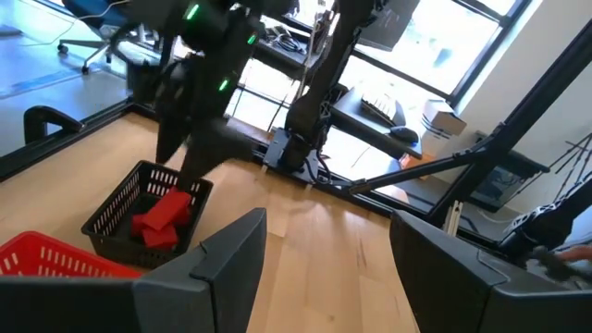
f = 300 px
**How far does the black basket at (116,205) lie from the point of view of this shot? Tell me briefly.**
0.392 meters.

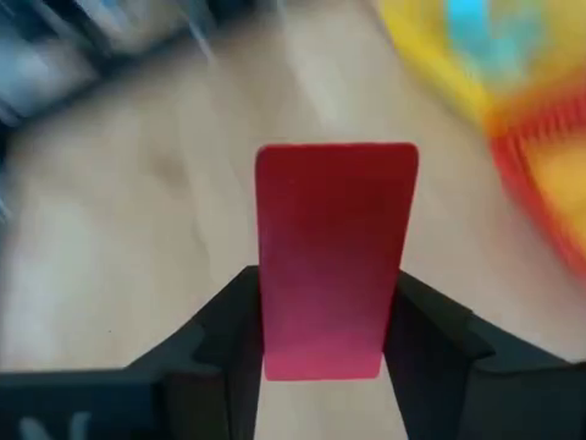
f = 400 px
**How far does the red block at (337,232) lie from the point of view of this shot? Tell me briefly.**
0.080 meters.

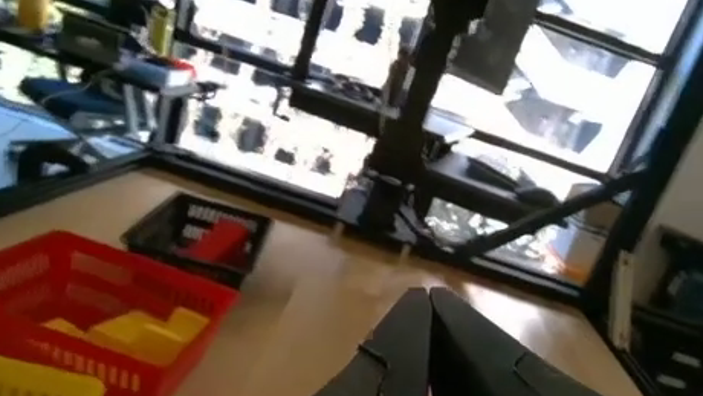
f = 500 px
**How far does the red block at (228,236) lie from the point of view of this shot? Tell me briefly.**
0.528 meters.

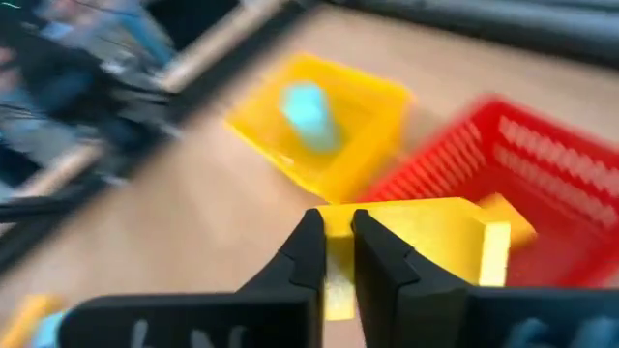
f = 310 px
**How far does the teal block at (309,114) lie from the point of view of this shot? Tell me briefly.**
0.276 meters.

